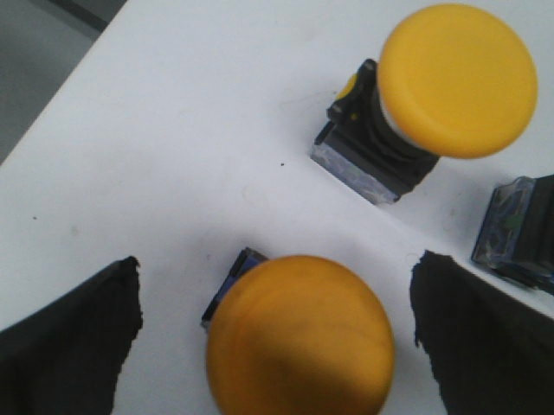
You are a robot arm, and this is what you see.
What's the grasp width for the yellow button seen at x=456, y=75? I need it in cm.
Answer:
About 3.8 centimeters
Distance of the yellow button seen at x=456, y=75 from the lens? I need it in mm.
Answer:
About 99 millimeters
